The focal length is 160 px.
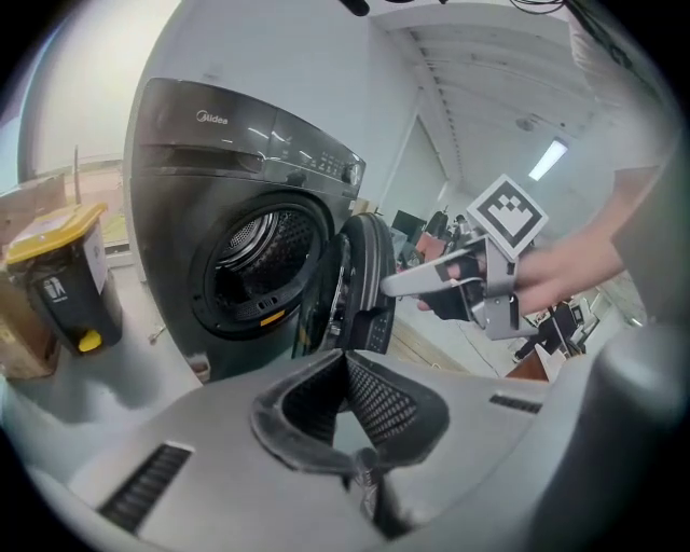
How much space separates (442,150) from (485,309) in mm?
4229

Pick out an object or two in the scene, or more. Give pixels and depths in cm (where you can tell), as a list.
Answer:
- dark grey washing machine [216,163]: 17.8 cm
- door [362,280]
- yellow-lidded bin [60,280]

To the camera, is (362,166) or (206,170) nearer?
(206,170)

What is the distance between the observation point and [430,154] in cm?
263.8

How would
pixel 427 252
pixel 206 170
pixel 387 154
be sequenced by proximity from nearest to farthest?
pixel 206 170, pixel 387 154, pixel 427 252

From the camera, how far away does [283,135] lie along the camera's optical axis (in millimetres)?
229

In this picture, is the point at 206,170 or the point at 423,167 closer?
the point at 206,170

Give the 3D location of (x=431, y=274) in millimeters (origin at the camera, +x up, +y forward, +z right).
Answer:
(-2, 160, 93)

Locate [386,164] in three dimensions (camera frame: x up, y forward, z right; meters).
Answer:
(1.322, 1.741, 0.522)

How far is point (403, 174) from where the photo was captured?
2318mm

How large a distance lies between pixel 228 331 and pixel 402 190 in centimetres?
301.1

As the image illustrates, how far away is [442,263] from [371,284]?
0.086 m

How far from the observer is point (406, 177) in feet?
7.991

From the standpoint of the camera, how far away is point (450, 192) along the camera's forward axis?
4412 millimetres

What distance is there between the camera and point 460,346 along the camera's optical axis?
1.674 metres

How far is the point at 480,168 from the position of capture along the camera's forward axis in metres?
2.885

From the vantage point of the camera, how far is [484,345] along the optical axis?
1822 mm

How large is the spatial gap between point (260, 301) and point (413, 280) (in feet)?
1.644
